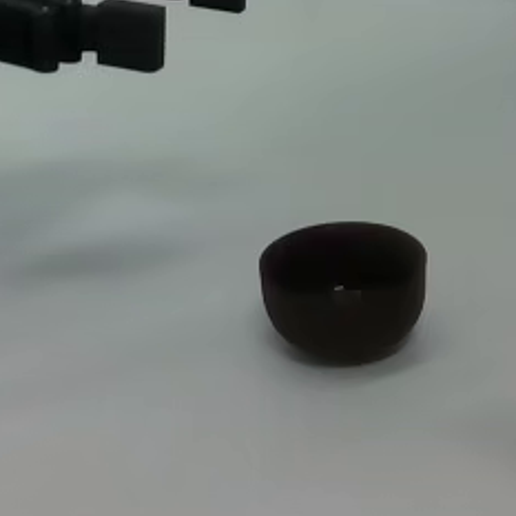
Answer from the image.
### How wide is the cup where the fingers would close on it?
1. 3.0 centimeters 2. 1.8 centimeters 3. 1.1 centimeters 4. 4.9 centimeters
4. 4.9 centimeters

